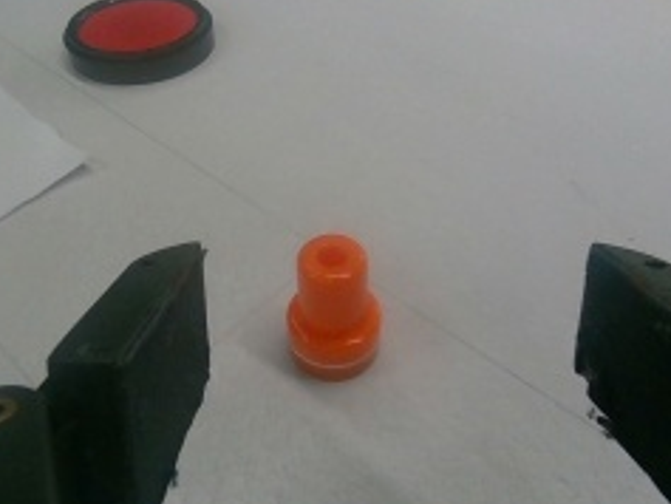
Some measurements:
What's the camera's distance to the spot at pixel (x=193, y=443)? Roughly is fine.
That's 0.16 meters.
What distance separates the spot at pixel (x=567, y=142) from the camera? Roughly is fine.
Depth: 0.24 meters.
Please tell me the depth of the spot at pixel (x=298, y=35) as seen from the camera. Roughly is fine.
That's 0.31 meters.
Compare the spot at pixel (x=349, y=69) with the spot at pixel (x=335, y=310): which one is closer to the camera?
I'd say the spot at pixel (x=335, y=310).
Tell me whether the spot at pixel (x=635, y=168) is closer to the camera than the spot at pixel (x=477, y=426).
no
